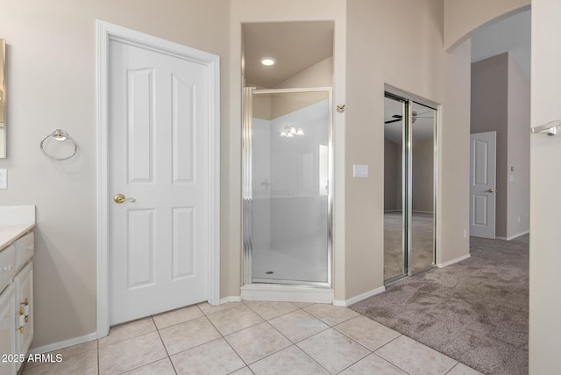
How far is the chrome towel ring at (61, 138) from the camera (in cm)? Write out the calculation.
Endpoints: (39, 145), (78, 145)
True size ~ 24.5 cm
Apparent size = 78 - 39 = 39 px
Focal length ~ 270 px
Distance = focal length * true size / apparent size = 270 * 24.5 / 39 = 169.6 cm
